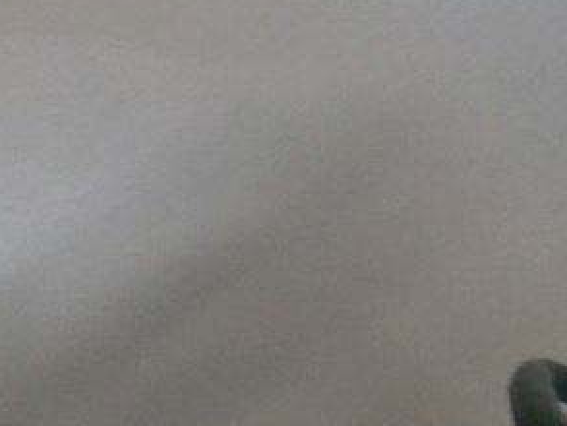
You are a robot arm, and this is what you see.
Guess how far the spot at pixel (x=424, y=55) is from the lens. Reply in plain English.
I'd say 481 millimetres.

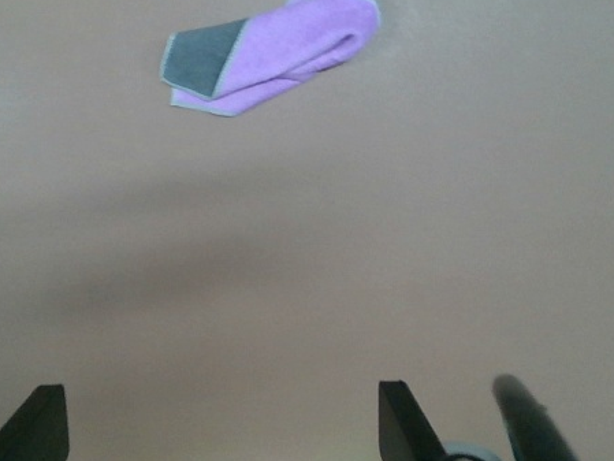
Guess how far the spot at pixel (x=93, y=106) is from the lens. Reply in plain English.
I'd say 570 millimetres.

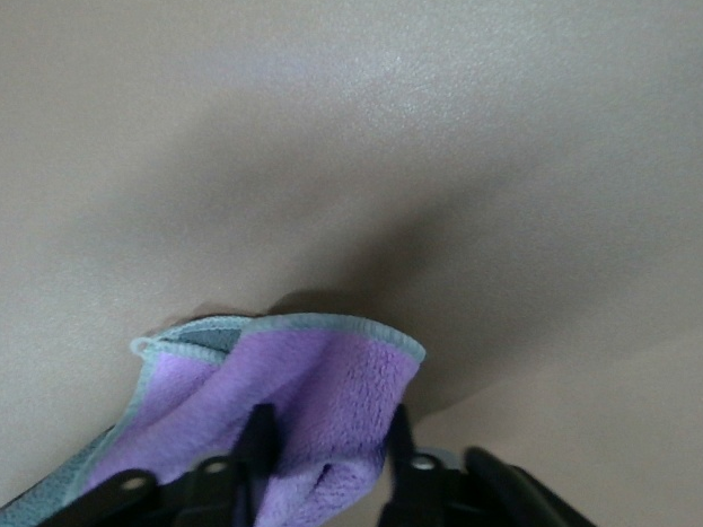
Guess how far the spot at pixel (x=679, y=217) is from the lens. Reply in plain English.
I'd say 142 millimetres.

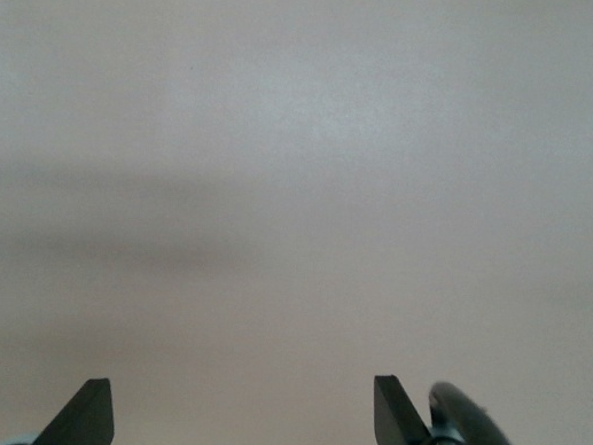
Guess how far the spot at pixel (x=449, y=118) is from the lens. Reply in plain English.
I'd say 604 millimetres.

